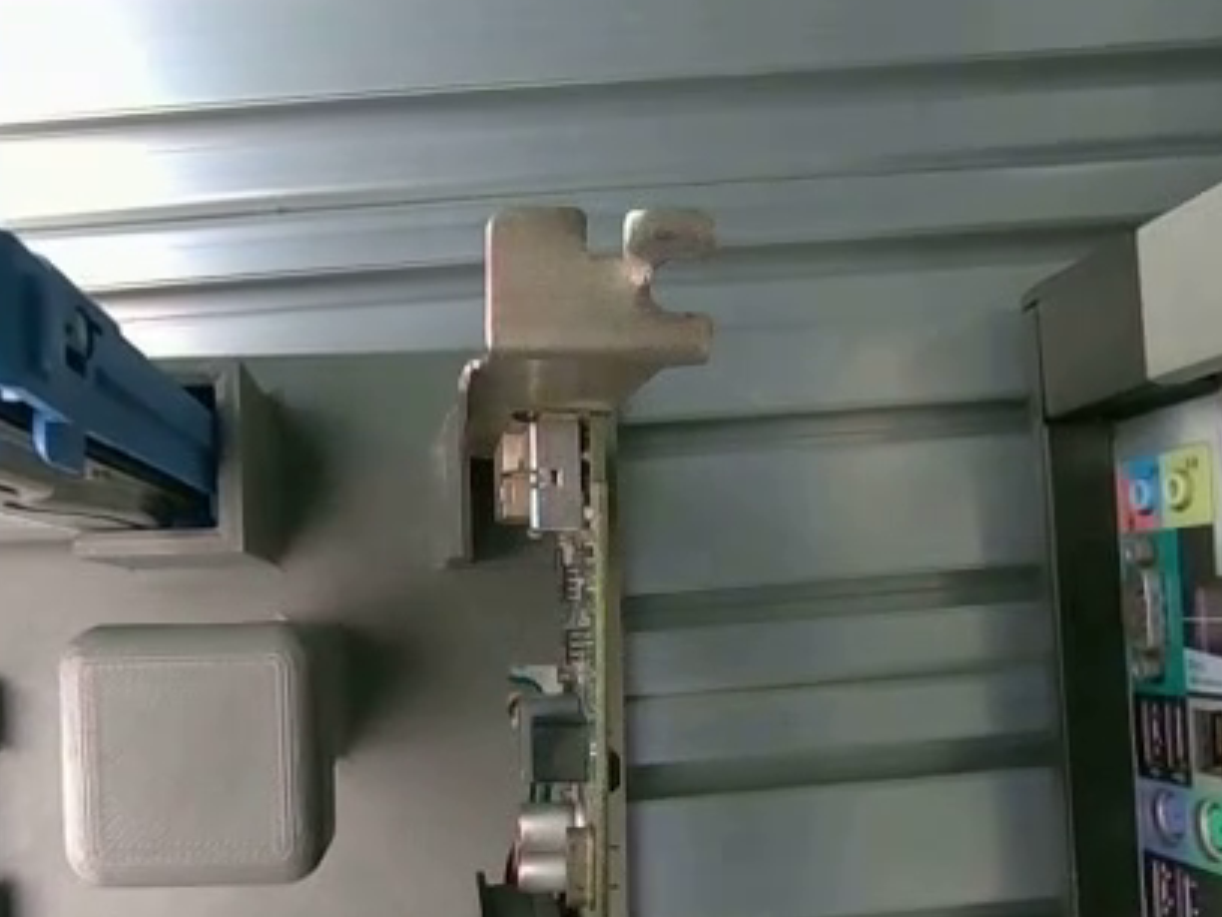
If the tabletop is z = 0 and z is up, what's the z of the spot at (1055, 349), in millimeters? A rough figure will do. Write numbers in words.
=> Twenty-two millimetres.
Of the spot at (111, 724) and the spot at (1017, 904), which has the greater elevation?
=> The spot at (111, 724).
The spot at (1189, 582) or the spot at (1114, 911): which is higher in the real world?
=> The spot at (1189, 582).
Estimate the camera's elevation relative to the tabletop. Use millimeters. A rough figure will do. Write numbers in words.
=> Two hundred seventy-five millimetres.
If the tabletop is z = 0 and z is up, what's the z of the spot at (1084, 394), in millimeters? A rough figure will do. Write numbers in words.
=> Thirty-one millimetres.
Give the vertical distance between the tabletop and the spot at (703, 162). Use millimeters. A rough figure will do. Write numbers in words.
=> Zero millimetres.
